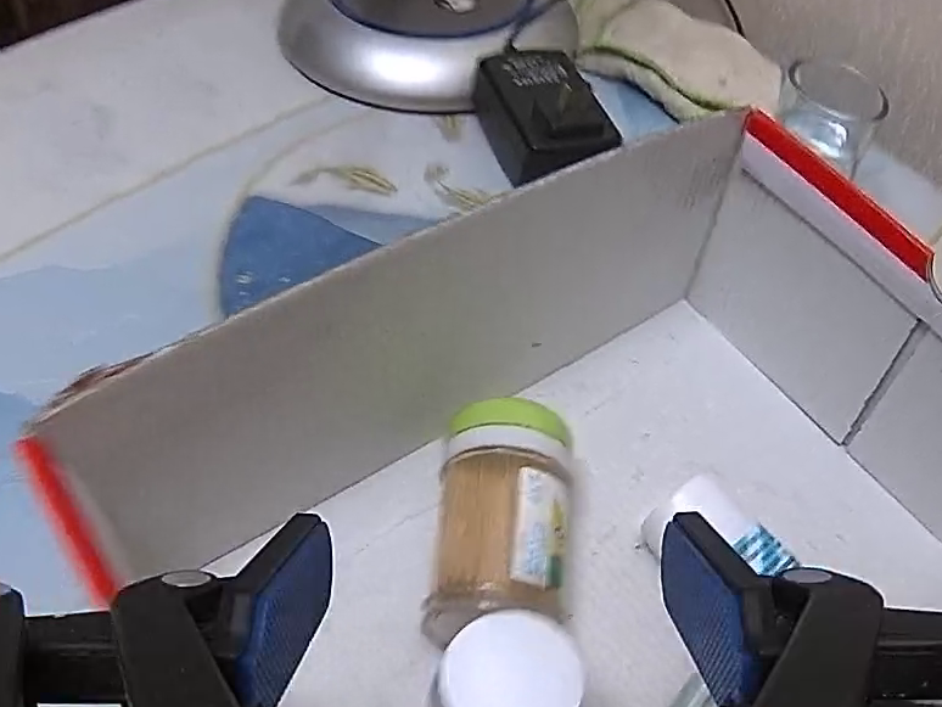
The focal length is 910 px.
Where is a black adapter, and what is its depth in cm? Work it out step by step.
Position in the image: (545, 114)
Endpoints: (484, 133), (589, 85)
Size in pixels = sqrt((589 - 484)^2 + (133 - 85)^2) = 115 px
Actual size ≈ 5.9 cm
Distance from the camera = focal length * actual size / size in pixels = 910 * 5.9 / 115 = 46.7 cm
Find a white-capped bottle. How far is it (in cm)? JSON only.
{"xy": [509, 693], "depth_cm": 21.9}
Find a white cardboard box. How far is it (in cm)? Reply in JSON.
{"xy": [387, 346], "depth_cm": 28.9}
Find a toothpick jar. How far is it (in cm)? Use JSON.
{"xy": [503, 522], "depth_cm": 28.0}
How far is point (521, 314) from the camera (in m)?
0.33
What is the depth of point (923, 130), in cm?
56.7
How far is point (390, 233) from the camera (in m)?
0.43
